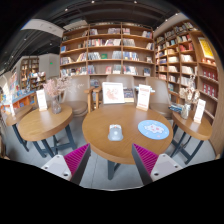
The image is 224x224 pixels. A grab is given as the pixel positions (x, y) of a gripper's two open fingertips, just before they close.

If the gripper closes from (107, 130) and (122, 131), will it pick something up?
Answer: Yes

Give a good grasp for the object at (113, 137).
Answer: [[106, 133], [123, 133]]

